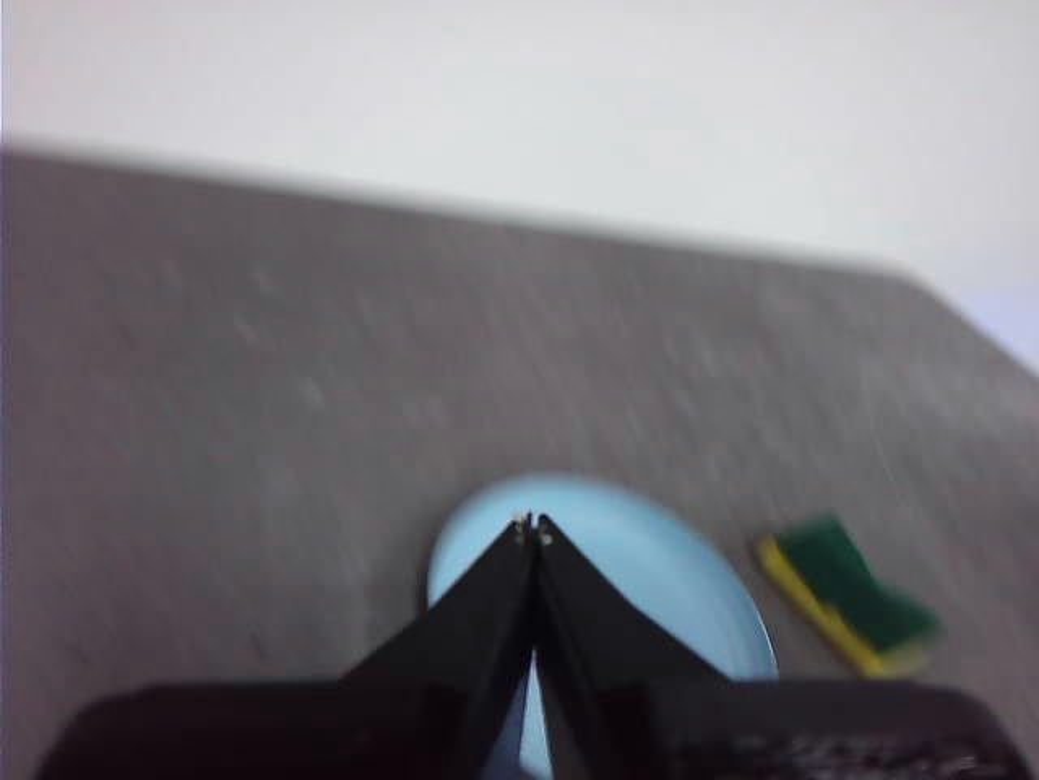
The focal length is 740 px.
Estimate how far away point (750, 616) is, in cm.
43.9
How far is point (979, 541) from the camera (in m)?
0.625
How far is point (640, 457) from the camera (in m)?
0.563
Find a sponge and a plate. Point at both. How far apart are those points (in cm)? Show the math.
Sponge: pixel (848, 592), depth ≈ 48.4 cm
Plate: pixel (650, 571), depth ≈ 46.3 cm
Difference across the image ≈ 13.4 cm
Depth difference = 48.4 - 46.3 = 2.1 cm
Distance = √(difference across the image² + depth difference²) = √(13.4² + 2.1²) = 13.6 cm
